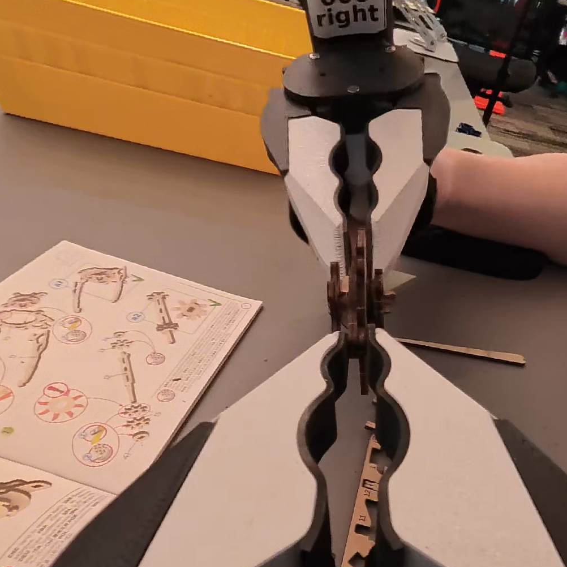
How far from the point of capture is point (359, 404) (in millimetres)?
251

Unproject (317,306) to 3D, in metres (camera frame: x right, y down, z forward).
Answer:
(0.026, 0.018, 0.322)

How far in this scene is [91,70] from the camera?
45.8 centimetres

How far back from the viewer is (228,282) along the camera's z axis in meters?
0.333

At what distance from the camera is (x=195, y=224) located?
0.389 m

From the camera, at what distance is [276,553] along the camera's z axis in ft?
0.207

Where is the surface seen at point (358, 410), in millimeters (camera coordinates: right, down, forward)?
(44, 73, 248)

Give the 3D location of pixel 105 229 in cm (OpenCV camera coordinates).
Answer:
(-12.2, -3.3, 37.0)

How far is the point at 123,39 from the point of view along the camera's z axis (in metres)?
0.435

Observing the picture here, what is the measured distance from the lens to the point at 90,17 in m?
0.432

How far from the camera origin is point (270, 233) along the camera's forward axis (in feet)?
1.293

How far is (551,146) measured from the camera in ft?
10.152
